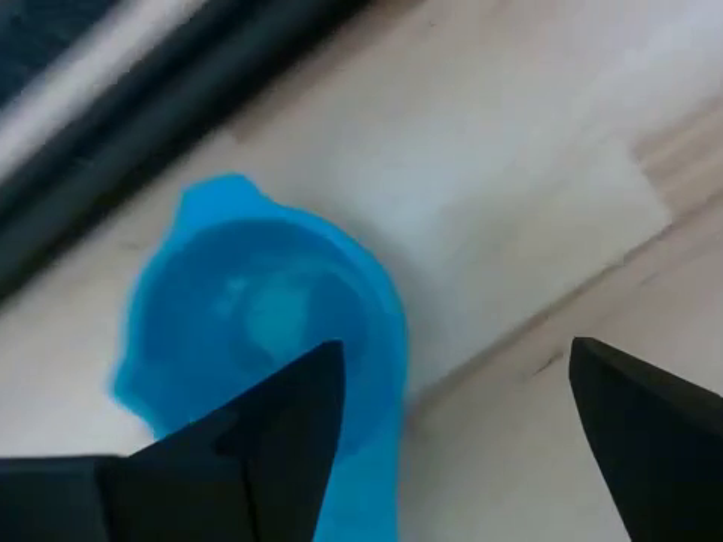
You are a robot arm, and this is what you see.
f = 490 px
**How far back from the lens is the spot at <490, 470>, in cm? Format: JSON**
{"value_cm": 13.4}

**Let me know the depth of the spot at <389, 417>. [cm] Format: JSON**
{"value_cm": 10.8}

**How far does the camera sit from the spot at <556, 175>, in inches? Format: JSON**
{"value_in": 5.0}

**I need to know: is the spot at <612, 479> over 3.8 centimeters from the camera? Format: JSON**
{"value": true}

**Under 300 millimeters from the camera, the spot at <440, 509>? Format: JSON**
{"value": true}

